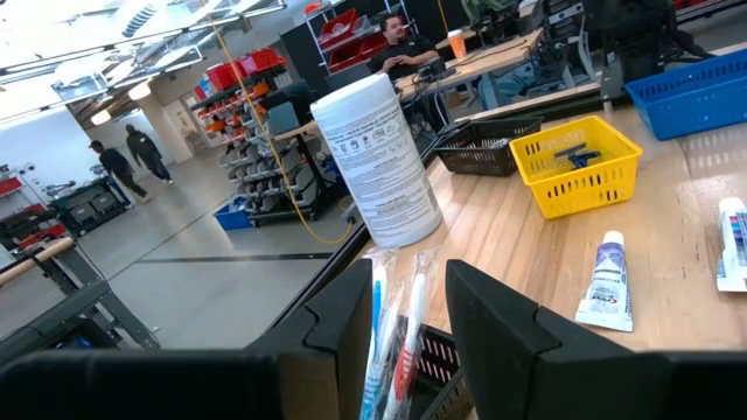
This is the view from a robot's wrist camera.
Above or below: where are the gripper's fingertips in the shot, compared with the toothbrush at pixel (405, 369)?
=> above
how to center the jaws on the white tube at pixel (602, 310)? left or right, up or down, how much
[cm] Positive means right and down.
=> 16.3, 11.3
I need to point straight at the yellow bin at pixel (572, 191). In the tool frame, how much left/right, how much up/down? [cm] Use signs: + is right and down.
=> 19.8, 6.0
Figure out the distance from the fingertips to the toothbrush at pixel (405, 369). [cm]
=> 17.3
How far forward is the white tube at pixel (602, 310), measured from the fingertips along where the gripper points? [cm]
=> 14.9
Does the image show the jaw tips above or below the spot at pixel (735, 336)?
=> above
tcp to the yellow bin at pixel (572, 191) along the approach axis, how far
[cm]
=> 29.0
